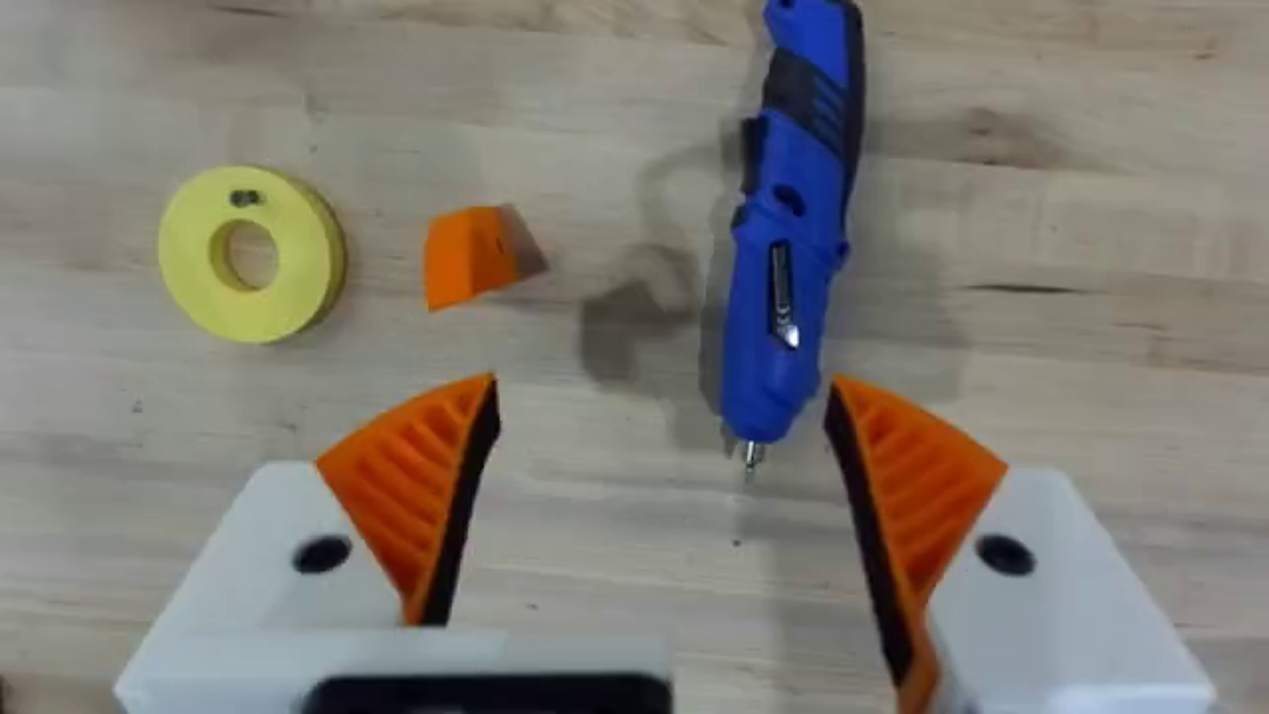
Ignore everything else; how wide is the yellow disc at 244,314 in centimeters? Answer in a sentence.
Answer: It measures about 9.2 centimetres.
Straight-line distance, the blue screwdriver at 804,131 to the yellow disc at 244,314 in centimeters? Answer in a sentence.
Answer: I'd say 29.1 centimetres.
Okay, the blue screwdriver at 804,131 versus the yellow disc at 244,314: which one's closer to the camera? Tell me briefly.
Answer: The blue screwdriver, by the look of it.
